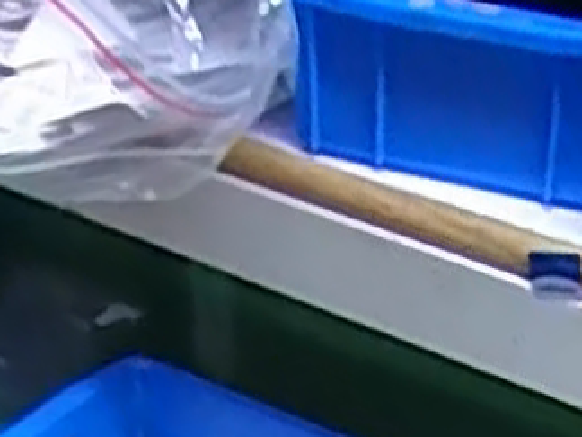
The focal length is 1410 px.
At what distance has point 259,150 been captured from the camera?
463 millimetres

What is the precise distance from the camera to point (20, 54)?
51.5cm

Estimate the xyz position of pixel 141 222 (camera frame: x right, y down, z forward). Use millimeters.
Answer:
(-52, 2, 500)

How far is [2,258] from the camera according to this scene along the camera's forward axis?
856mm

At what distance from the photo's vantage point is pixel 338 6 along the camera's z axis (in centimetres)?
43.9

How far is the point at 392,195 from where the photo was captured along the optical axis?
45.7 cm

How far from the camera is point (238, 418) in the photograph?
65.9 centimetres

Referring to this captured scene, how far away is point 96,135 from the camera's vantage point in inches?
18.09

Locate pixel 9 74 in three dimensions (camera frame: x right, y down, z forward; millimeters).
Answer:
(-97, -49, 511)

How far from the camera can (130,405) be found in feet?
2.156

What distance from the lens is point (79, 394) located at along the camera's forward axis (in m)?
0.634

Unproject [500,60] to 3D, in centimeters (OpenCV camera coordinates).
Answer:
(6.2, -4.7, 42.0)
